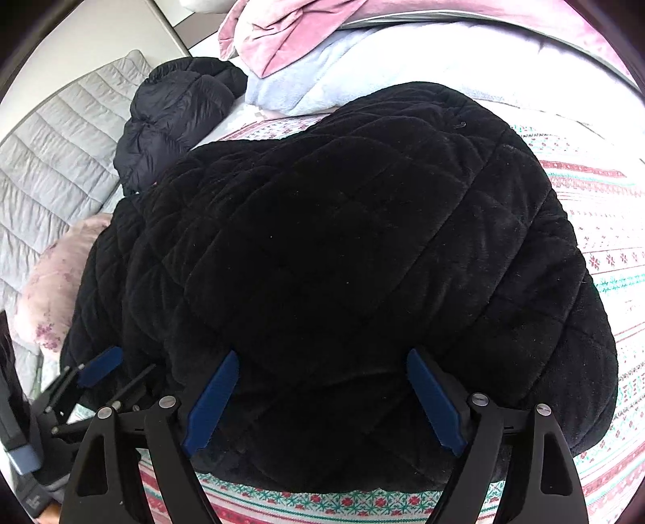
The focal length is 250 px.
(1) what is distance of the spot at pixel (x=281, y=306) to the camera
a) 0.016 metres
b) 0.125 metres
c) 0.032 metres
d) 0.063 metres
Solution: b
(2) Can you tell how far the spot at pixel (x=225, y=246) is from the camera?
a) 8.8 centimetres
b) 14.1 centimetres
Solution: b
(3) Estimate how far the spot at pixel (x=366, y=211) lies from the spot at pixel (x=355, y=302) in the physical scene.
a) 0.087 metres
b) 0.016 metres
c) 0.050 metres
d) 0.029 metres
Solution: c
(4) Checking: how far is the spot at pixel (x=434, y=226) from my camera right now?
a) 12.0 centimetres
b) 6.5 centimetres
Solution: a
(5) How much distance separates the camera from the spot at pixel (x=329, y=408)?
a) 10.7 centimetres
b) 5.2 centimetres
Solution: a
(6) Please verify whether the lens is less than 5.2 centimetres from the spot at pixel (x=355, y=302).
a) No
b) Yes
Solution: a
